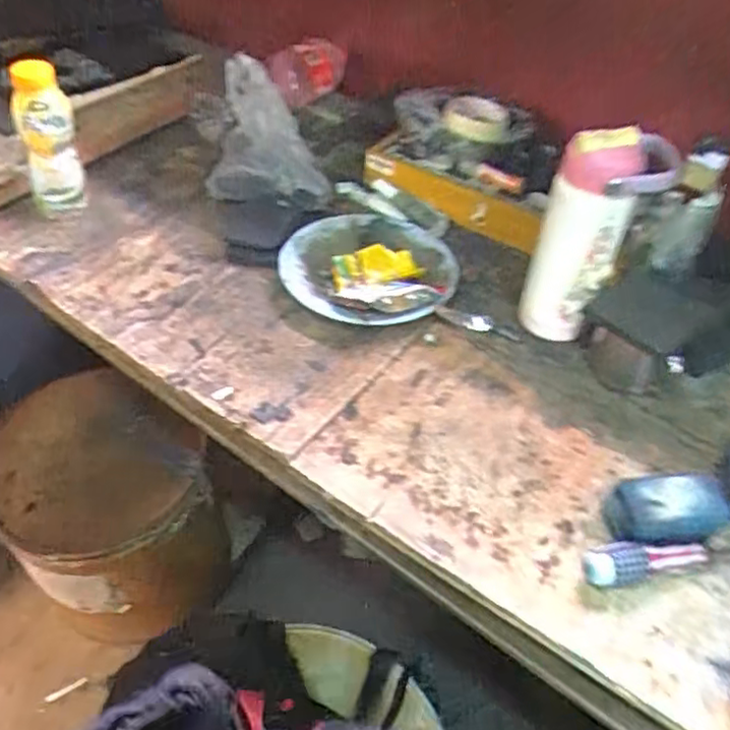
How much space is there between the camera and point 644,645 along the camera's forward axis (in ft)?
1.689

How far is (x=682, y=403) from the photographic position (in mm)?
678

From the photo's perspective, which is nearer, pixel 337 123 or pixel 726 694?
pixel 726 694

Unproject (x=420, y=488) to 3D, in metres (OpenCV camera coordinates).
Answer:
(0.049, 0.109, 0.602)

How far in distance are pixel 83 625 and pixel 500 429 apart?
3.537ft

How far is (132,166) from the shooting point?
890 mm

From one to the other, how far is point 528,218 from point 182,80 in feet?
2.079

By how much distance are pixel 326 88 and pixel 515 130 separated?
0.354m

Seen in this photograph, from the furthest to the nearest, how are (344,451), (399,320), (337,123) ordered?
1. (337,123)
2. (399,320)
3. (344,451)

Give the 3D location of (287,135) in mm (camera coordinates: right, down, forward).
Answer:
(-93, -275, 820)

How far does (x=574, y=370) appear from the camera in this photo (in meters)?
0.701

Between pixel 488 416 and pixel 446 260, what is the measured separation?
0.215 m

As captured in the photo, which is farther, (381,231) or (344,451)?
(381,231)

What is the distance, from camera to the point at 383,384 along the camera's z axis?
682 millimetres

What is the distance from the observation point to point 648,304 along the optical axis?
741mm

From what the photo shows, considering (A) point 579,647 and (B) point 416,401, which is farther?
(B) point 416,401

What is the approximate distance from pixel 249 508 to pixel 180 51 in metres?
0.832

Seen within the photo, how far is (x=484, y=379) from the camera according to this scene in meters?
0.705

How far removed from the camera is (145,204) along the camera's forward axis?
852 mm

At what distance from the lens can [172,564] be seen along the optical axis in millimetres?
1078

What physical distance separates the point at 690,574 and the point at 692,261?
380mm

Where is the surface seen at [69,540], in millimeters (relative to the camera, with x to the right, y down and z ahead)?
(-444, 263, 1027)

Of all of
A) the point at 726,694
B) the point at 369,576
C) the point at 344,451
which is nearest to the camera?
the point at 726,694
